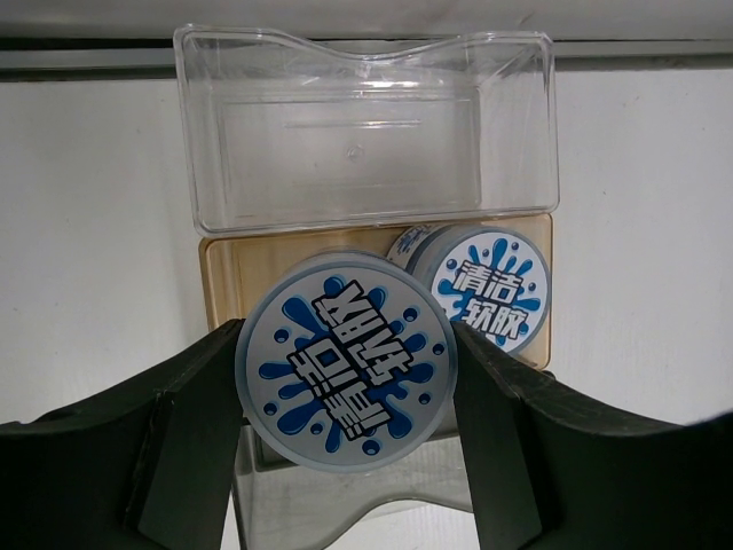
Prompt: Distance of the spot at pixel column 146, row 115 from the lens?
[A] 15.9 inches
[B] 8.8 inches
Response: B

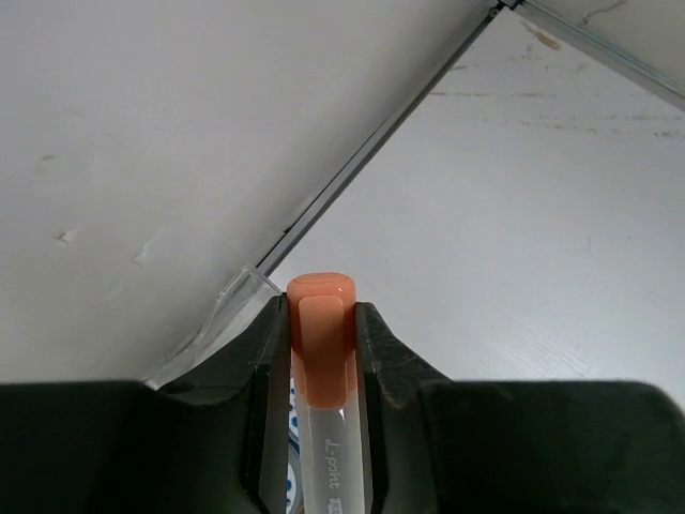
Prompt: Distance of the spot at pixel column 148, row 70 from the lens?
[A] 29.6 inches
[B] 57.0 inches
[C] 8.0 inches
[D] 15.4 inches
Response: C

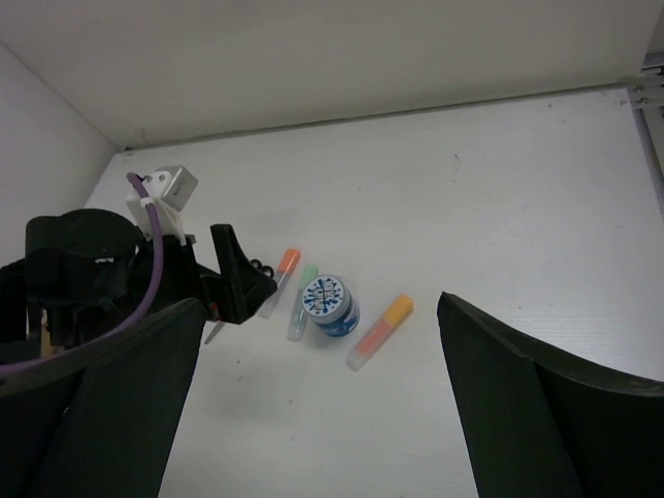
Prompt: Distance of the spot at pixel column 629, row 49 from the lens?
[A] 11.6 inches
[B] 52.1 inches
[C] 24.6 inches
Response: C

